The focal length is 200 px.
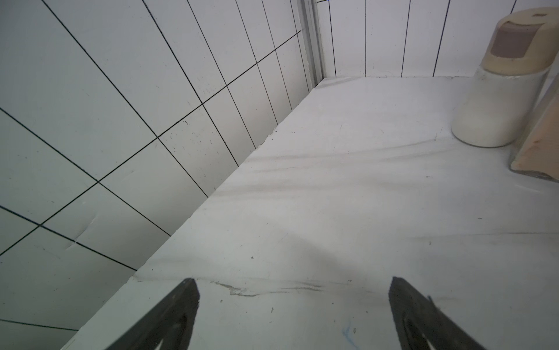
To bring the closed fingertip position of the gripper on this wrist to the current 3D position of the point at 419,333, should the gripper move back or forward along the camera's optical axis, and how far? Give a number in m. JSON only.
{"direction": "back", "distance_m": 0.023}

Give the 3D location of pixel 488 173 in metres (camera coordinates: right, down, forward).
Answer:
(0.209, -0.002, 0.206)

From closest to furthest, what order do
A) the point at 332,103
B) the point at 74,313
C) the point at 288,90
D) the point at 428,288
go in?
1. the point at 428,288
2. the point at 74,313
3. the point at 332,103
4. the point at 288,90

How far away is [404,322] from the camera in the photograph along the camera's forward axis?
0.08 metres

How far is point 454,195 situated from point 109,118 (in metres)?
0.40

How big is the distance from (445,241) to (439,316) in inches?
5.34

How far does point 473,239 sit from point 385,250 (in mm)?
73

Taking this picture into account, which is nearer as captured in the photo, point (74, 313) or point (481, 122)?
point (481, 122)

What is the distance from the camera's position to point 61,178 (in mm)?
216

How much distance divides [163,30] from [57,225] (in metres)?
0.25

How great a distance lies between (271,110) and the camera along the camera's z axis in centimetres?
44.4

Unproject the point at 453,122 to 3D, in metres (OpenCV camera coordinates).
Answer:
(0.207, -0.063, 0.248)

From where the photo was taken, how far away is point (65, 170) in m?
0.22

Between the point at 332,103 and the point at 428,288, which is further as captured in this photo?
the point at 332,103

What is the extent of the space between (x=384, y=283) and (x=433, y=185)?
116 millimetres

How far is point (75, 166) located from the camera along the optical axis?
0.732 feet

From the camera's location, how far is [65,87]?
20.3 cm

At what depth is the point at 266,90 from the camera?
420 millimetres

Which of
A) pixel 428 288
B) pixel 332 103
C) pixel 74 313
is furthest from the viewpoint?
pixel 332 103

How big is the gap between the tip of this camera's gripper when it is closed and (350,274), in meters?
0.10

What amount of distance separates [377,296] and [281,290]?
3.27 inches

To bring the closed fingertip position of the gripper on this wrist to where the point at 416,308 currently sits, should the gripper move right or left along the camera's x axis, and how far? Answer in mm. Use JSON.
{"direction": "right", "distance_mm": 48}

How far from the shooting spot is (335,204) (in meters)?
0.23

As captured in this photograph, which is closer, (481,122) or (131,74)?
(481,122)

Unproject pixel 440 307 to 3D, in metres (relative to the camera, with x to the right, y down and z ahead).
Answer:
(0.113, 0.092, 0.146)

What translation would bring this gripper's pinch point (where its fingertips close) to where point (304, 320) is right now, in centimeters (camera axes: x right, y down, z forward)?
(1.3, 6.3, 6.9)

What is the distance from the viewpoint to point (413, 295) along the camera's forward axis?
80 millimetres
